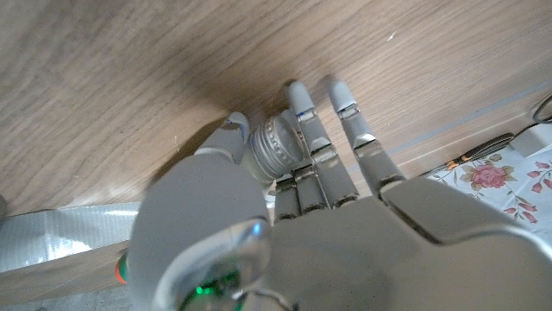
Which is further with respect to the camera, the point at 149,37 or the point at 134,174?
the point at 134,174

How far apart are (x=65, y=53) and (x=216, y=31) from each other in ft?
0.221

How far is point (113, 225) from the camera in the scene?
0.747 feet

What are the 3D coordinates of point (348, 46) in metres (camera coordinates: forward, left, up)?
(0.115, -0.046, 0.063)

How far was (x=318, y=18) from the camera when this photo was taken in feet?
0.324

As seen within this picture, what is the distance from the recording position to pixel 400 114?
183 mm

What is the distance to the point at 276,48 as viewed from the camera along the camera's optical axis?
0.348 feet

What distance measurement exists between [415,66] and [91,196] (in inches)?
11.16

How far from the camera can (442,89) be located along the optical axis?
0.551 ft

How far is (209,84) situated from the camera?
0.113 meters

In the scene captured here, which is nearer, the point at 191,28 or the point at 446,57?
the point at 191,28

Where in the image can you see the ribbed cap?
(276, 148)

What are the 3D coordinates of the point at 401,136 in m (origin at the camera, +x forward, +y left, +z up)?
(0.216, -0.146, 0.025)

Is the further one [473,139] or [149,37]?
[473,139]

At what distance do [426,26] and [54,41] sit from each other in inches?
7.56

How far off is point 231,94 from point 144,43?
0.159ft

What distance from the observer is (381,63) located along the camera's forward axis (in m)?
0.131

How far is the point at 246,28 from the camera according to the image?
95 millimetres
